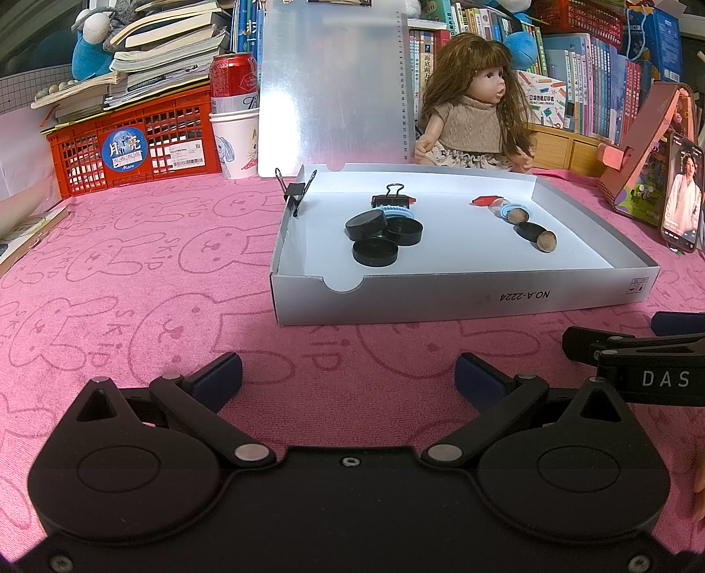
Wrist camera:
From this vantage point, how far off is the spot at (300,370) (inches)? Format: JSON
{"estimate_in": 6.2}
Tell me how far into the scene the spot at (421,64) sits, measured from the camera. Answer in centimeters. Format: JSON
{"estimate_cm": 43.5}
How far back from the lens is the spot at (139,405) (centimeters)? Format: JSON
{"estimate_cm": 7.6}
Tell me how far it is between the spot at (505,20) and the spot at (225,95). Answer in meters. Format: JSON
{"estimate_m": 0.530}
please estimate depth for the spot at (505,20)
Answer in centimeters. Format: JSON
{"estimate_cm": 43.2}
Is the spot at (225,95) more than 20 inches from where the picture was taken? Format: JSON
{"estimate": false}
